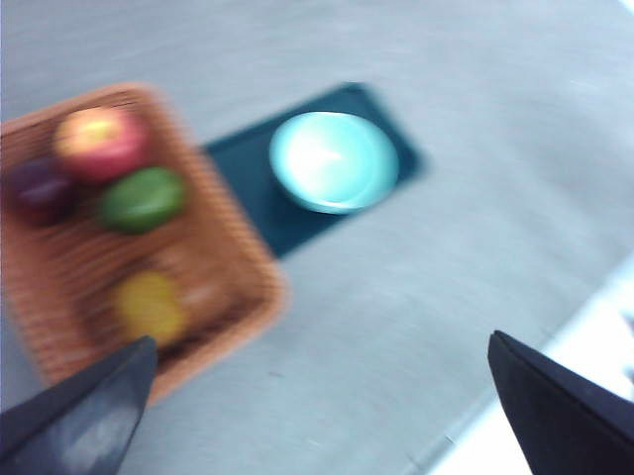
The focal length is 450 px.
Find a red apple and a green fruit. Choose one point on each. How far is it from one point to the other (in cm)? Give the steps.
Red apple: at (100, 142), depth ≈ 41.3 cm
Green fruit: at (149, 197), depth ≈ 42.2 cm
Difference in the image plane ≈ 6.4 cm
Depth difference = 42.2 − 41.3 = 0.9 cm
Total distance = √(difference in the image plane² + depth difference²) = √(6.4² + 0.9²) = 6.5 cm
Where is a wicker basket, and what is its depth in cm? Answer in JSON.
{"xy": [62, 267], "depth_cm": 42.8}
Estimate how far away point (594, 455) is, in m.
0.081
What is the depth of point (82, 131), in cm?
41.4
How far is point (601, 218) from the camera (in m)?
0.614
